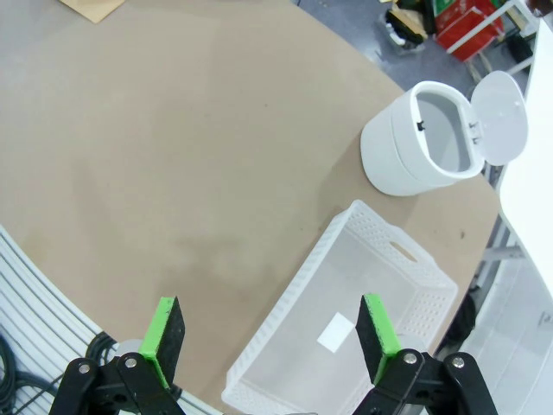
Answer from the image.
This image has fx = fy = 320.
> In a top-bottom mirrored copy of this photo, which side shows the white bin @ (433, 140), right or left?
right
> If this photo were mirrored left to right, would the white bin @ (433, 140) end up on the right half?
no
